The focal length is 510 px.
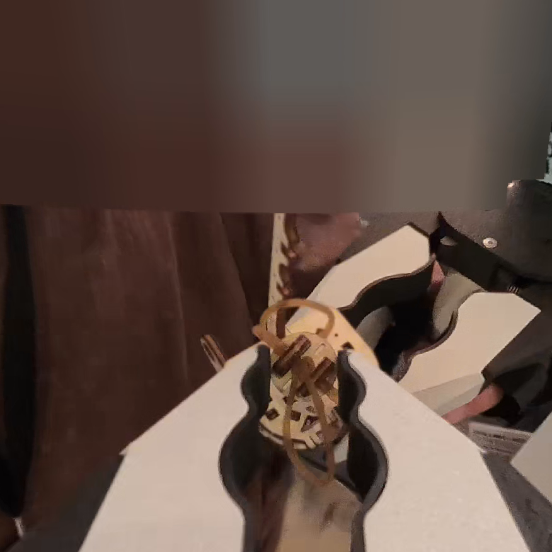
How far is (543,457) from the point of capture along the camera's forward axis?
18.81 inches

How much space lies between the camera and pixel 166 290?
355mm

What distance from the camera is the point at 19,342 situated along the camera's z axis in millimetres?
281

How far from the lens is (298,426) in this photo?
149mm

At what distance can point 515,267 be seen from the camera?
209 millimetres

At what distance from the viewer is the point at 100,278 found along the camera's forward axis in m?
0.319

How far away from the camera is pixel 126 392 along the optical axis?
1.087 ft

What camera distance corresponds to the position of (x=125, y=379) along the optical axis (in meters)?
0.330

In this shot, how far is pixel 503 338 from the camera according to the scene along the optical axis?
189 millimetres
